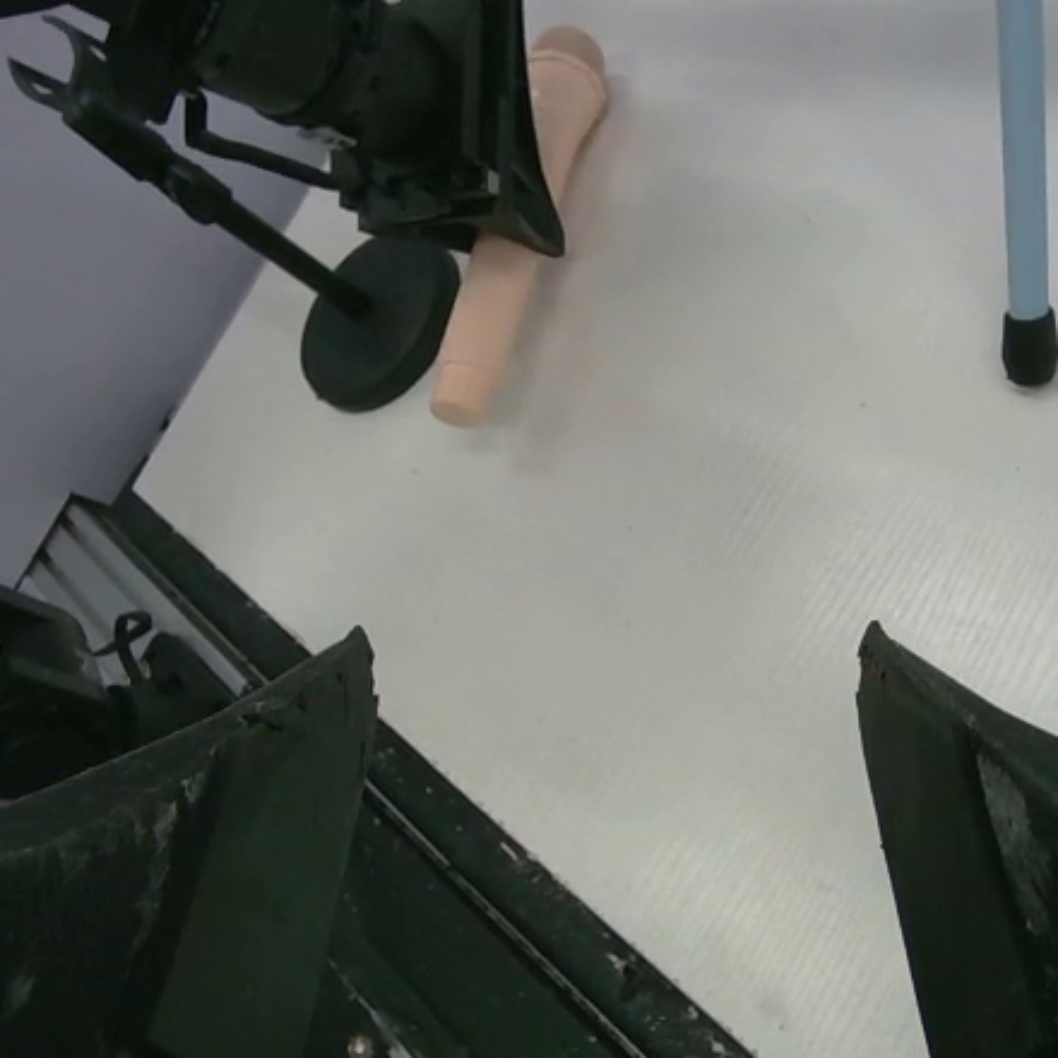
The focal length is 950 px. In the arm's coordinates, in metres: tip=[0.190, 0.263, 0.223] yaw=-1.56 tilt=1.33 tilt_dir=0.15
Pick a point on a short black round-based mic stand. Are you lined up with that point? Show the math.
Short black round-based mic stand: at (378, 323)
Going straight down, the gripper lands at: (945, 818)
Gap right in the picture: about -0.272 m
Gap up in the picture: about 0.288 m
Picture right, in the arm's axes = (cos(yaw), sin(yaw)) = (cos(-1.56), sin(-1.56)) = (0.011, -1.000)
Picture up, in the arm's axes = (-sin(yaw), cos(yaw)) = (1.000, 0.011)
Move = gap right * picture right + gap up * picture up = -0.272 * (0.011, -1.000) + 0.288 * (1.000, 0.011) = (0.285, 0.275) m
Target = tip + move = (0.190, 0.263) + (0.285, 0.275) = (0.475, 0.538) m
Distance to move = sqrt(0.285^2 + 0.275^2) = 0.396 m
Lined up (within 0.02 m)? 0.396 >= 0.02, so no
